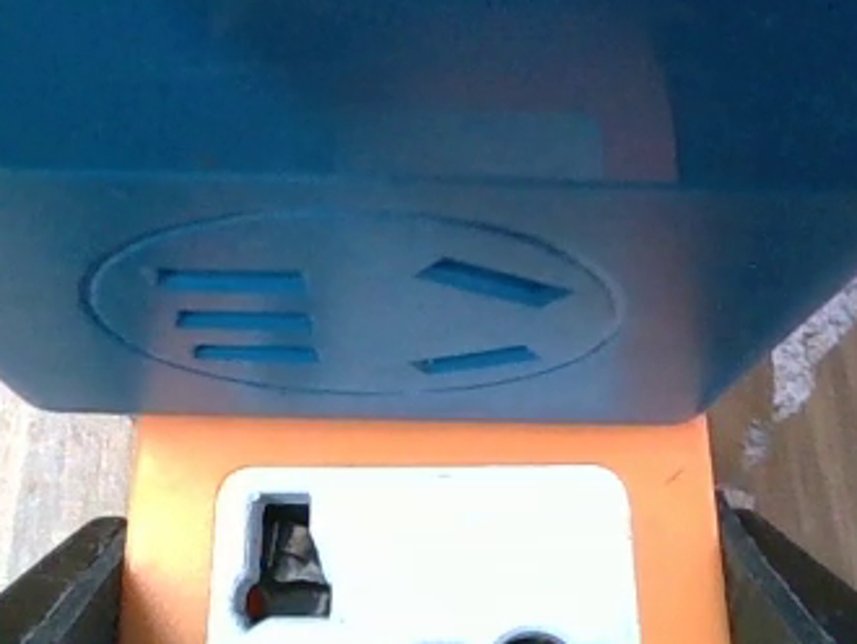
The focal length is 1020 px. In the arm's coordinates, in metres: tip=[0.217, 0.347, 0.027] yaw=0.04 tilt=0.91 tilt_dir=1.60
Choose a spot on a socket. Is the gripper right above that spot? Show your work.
Socket: at (427, 642)
Where the gripper would land: (422, 573)
Gap right in the picture ≈ 0.001 m
Gap up in the picture ≈ -0.007 m
Picture right, in the arm's axes = (cos(yaw), sin(yaw)) = (cos(0.04), sin(0.04)) = (0.999, 0.040)
Picture up, in the arm's axes = (-sin(yaw), cos(yaw)) = (-0.040, 0.999)
Move = gap right * picture right + gap up * picture up = 0.001 * (0.999, 0.040) + (-0.007) * (-0.040, 0.999) = (0.001, -0.007) m
New position = tip + move = (0.217, 0.347) + (0.001, -0.007) = (0.218, 0.340) m
Distance to move = sqrt(0.001^2 + (-0.007)^2) = 0.007 m
Lined up (within 0.02 m)? 0.007 < 0.02, so yes
